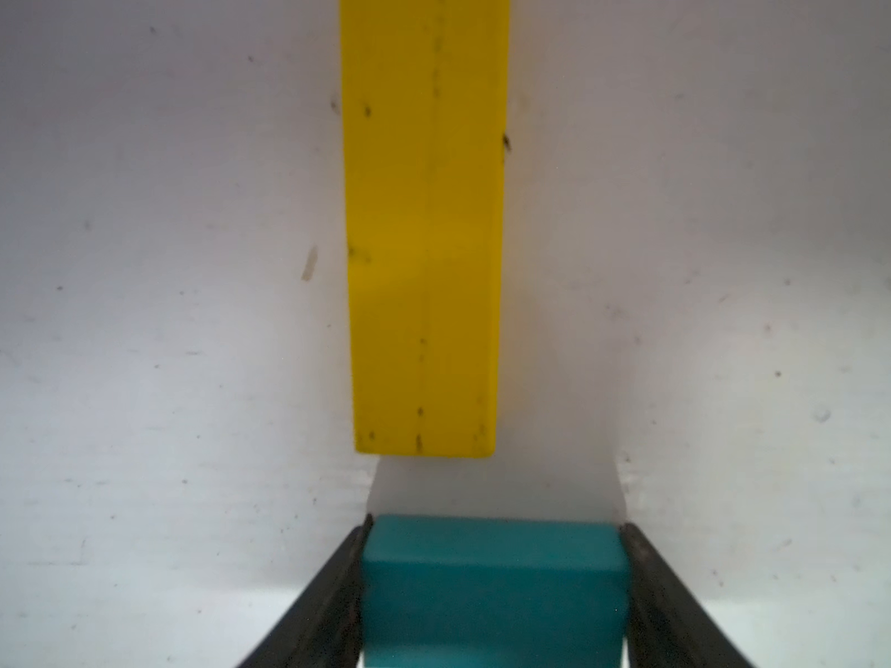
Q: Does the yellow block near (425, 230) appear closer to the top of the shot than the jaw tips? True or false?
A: True
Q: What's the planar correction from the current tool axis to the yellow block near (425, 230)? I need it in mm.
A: 12 mm left; 72 mm up
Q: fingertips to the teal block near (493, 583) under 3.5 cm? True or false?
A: True
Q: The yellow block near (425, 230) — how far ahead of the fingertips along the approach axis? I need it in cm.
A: Around 0.7 cm
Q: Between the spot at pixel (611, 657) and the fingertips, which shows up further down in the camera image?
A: The spot at pixel (611, 657)
